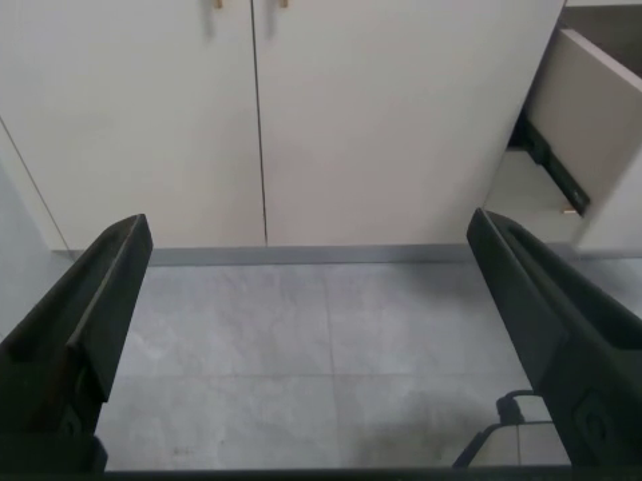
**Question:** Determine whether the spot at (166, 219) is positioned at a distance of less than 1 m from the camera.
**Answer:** yes

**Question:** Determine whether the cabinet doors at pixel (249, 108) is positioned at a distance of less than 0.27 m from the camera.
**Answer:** no

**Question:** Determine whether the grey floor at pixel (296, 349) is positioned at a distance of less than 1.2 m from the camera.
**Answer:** yes

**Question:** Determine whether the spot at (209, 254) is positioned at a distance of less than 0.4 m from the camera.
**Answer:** no

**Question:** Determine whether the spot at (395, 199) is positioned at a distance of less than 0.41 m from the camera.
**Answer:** no

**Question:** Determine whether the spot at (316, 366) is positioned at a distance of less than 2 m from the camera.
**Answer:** yes

